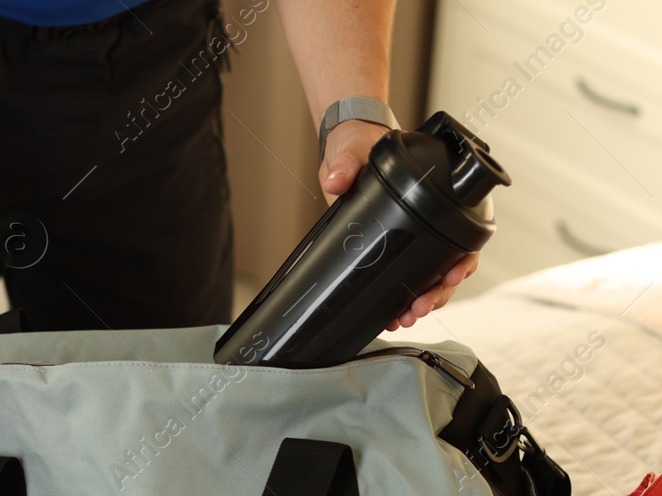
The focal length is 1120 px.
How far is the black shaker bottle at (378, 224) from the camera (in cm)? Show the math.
Edge pixels: (451, 116), (252, 366)
Actual size: about 23.7 cm
Size in pixels = sqrt((451 - 252)^2 + (366 - 116)^2) = 320 px
Distance from the camera = focal length * actual size / size in pixels = 1120 * 23.7 / 320 = 83.0 cm
